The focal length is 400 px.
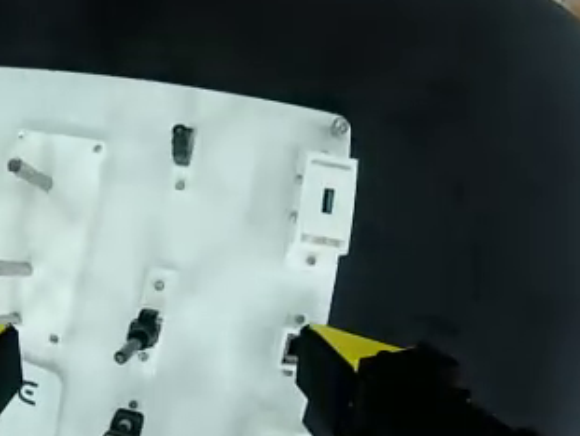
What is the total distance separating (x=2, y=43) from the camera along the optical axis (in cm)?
20.3

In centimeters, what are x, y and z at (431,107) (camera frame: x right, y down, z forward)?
(10.3, -7.3, 25.8)

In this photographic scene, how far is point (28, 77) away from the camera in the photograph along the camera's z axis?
19.8 centimetres

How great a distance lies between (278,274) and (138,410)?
0.351 ft

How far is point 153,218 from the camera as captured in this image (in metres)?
0.20

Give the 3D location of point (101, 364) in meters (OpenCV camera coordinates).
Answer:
(-0.097, 0.082, 0.186)

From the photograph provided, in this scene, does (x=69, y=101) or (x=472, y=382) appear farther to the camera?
(x=472, y=382)

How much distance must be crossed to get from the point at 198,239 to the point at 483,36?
284 mm

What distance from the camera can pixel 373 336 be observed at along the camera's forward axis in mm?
226

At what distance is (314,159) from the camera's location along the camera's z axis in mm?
205

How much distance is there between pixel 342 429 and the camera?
8.6 cm

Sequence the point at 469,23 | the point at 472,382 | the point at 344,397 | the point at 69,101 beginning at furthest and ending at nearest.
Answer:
1. the point at 469,23
2. the point at 472,382
3. the point at 69,101
4. the point at 344,397

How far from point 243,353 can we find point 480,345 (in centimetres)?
16.4

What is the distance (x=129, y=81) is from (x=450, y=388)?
223 millimetres

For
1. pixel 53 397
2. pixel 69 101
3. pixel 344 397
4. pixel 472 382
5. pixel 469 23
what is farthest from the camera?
pixel 469 23

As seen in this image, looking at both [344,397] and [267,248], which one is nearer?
[344,397]

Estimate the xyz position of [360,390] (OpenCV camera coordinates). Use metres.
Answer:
(0.017, 0.036, 0.079)

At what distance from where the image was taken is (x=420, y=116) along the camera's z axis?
0.25 metres

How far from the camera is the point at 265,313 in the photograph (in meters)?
0.21

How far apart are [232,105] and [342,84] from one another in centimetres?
7.5

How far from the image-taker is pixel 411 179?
0.24 meters

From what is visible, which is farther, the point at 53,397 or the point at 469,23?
the point at 469,23

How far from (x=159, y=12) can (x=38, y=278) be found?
18.9 centimetres
